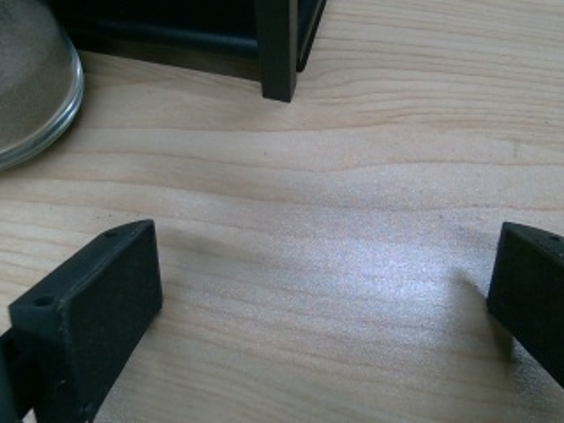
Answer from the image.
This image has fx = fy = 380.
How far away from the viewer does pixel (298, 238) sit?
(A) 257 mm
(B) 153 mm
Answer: B
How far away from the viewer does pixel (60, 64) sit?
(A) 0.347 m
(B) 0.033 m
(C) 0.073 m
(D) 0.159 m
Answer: D
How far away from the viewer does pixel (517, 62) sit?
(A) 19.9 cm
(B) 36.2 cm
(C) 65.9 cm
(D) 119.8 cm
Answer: A
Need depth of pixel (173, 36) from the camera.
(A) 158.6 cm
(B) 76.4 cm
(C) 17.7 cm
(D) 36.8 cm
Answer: C
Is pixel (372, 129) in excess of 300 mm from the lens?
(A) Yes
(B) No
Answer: B
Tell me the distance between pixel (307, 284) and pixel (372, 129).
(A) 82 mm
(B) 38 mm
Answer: A
